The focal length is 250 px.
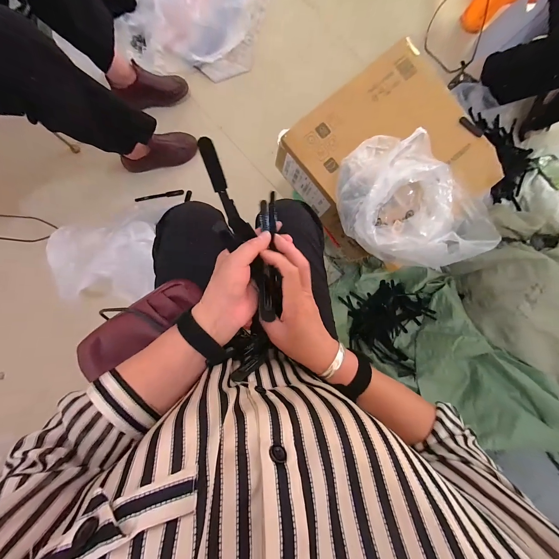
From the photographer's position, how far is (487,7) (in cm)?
89.7

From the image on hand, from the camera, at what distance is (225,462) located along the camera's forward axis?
5.79 inches

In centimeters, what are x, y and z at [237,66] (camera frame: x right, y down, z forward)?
(-14.4, -72.4, 84.2)

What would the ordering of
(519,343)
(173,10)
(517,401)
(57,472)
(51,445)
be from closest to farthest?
1. (57,472)
2. (51,445)
3. (517,401)
4. (519,343)
5. (173,10)

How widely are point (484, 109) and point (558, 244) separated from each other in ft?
1.777

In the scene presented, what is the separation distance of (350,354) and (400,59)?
0.627 m

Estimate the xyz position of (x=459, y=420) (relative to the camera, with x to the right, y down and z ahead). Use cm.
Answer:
(22.0, 17.2, 30.3)

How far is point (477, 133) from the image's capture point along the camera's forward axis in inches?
21.66

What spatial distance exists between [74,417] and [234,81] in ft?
3.977

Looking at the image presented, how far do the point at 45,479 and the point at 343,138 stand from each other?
2.101 ft

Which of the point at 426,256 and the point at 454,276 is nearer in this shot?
the point at 426,256

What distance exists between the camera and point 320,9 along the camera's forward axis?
0.962 metres

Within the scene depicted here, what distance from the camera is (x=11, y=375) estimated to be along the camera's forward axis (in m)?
0.712

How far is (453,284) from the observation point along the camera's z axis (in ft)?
2.463

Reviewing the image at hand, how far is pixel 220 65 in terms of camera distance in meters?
0.834

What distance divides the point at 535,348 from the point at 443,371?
0.239 meters

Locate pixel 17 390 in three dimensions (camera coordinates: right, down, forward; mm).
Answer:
(-758, 320, 719)

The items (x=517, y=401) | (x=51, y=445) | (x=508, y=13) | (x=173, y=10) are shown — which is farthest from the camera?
(x=508, y=13)

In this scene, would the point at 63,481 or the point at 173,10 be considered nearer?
the point at 63,481

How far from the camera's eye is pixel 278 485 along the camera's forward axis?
13.9 centimetres

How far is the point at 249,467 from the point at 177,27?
1160mm

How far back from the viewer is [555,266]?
64.4 centimetres

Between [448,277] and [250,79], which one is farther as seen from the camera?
[250,79]
